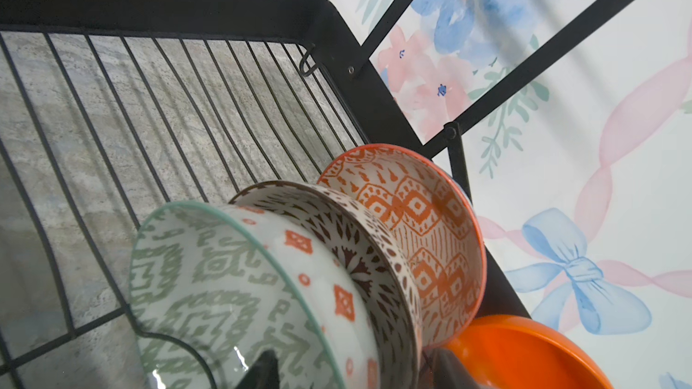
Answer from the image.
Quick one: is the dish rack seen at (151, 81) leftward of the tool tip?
yes

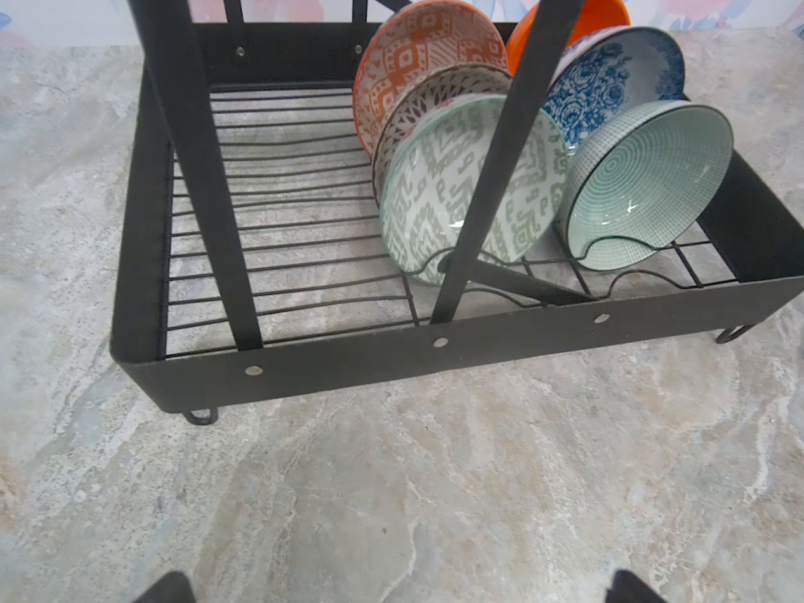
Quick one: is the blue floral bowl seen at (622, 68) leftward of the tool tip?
no

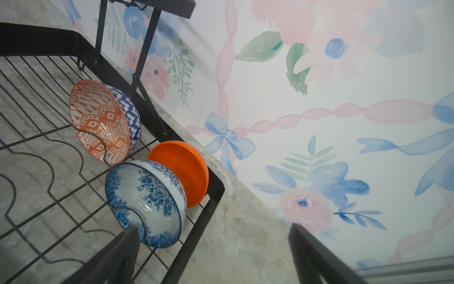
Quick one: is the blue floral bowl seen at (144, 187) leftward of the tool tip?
yes

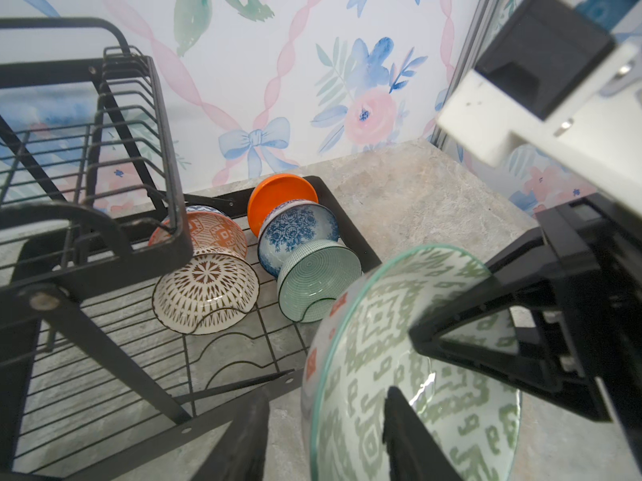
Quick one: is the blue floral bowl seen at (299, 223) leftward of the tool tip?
yes

